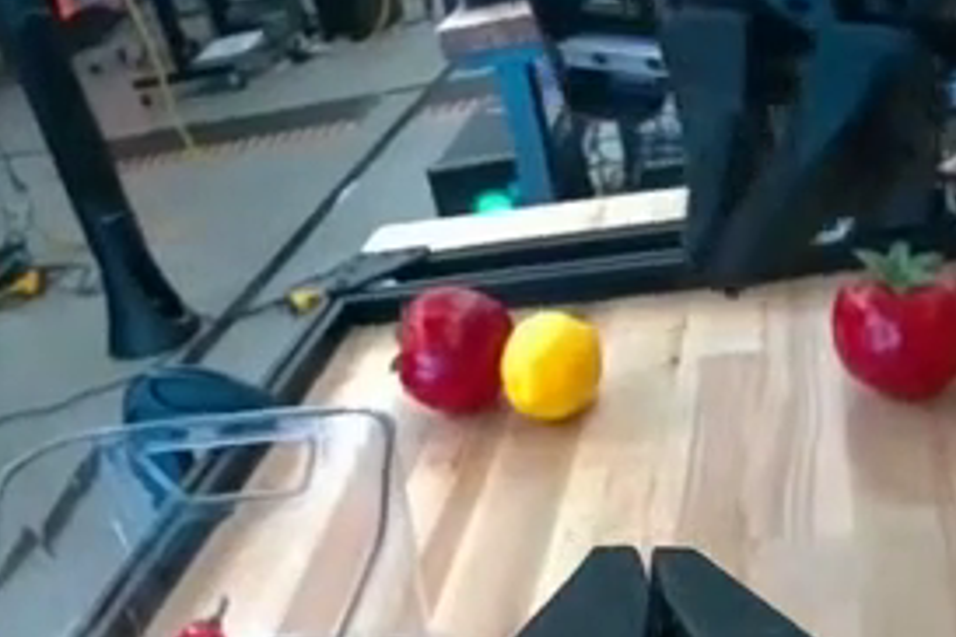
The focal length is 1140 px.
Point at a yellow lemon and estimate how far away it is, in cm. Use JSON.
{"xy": [555, 351], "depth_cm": 58.8}
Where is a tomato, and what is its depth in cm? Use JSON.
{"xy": [905, 313], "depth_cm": 52.3}
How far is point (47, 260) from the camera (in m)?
3.816
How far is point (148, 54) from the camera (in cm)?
506.7
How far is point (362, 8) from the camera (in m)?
5.385
